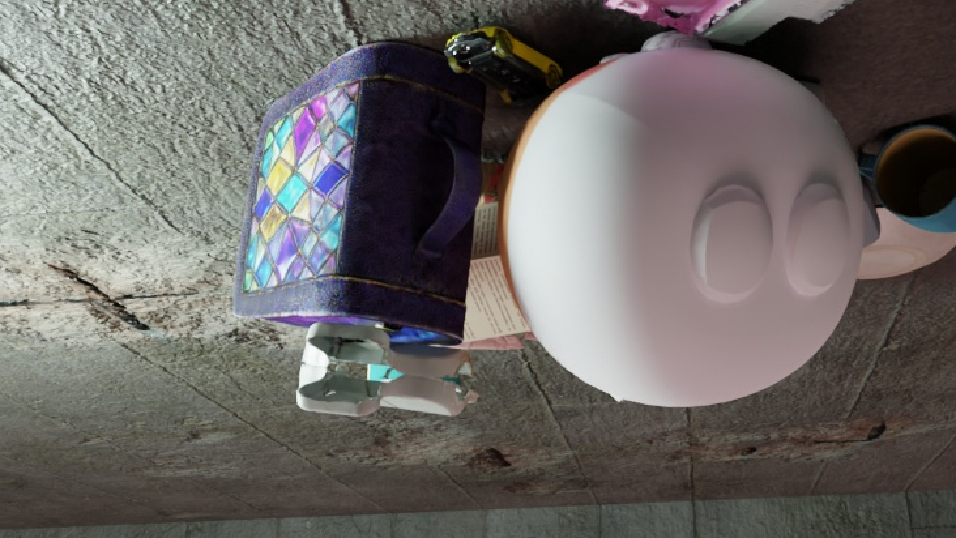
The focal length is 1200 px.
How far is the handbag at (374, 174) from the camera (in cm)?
91.0
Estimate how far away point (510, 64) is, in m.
0.86
